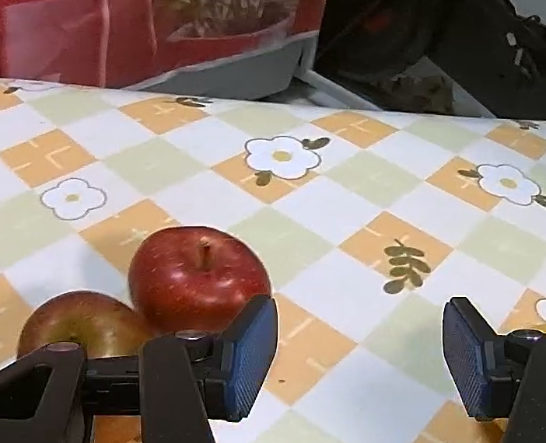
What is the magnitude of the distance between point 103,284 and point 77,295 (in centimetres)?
8.2

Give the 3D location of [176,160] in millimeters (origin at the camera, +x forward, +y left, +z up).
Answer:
(412, 70, 43)

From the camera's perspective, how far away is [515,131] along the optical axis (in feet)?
1.696

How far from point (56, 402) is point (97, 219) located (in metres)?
0.281

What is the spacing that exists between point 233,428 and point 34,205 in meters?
0.195

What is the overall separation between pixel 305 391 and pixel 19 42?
30.22 inches

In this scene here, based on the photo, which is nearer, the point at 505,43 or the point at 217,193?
the point at 217,193

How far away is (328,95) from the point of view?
4.703 ft

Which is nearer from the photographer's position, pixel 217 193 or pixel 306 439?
pixel 306 439

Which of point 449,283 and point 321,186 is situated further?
point 321,186

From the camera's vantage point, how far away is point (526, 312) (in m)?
0.331

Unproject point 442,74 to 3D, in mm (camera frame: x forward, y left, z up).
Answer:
(1405, -426, 372)

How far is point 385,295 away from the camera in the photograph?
1.091ft

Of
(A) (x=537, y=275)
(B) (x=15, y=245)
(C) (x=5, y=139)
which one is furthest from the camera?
(C) (x=5, y=139)

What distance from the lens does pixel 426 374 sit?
11.43 inches

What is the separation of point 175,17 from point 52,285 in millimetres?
833

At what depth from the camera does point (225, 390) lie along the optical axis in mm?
104

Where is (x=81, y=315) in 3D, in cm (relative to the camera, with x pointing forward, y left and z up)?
(22.4, 7.8, -3.8)

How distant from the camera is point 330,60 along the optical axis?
4.868ft

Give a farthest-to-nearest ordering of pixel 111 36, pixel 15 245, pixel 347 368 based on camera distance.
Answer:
pixel 111 36 → pixel 15 245 → pixel 347 368

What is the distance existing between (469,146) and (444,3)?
3.004 feet

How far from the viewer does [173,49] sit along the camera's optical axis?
107.1cm

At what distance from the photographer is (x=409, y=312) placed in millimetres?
324
